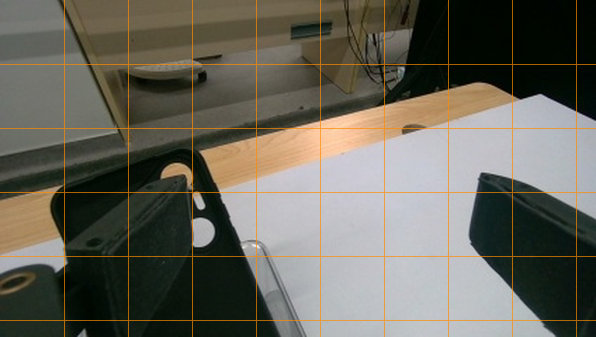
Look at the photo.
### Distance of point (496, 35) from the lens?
122.7cm.

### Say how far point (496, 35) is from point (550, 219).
148.9cm.

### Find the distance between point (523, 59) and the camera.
116.3cm.

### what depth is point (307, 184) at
33.3cm.

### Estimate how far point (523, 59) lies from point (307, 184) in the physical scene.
126.9cm.

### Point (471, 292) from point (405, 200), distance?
10.5cm.

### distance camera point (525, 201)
7.0cm.

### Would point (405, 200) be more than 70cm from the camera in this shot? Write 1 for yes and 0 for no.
0

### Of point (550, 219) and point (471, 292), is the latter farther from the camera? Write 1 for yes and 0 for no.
1

